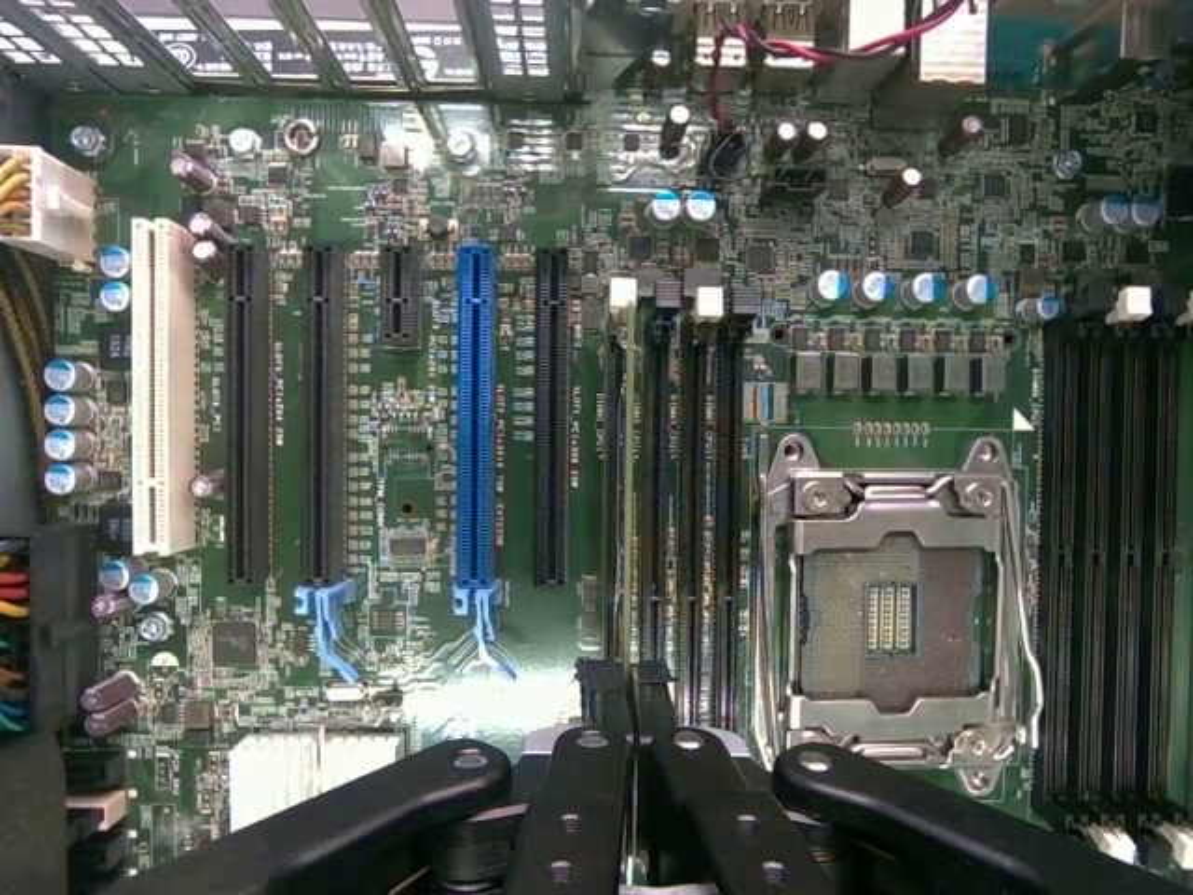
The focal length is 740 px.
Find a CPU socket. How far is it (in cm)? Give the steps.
Position in the image: (888, 619)
Endpoints: (752, 611), (1027, 617)
Size in pixels = √((1027 − 752)² + (617 − 611)²) = 275 px
Actual size ≈ 7.9 cm
Depth = focal length × actual size ÷ size in pixels = 740 × 7.9 ÷ 275 = 21.3 cm
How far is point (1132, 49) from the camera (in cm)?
18.3
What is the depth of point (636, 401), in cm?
20.4
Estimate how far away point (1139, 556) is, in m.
0.208
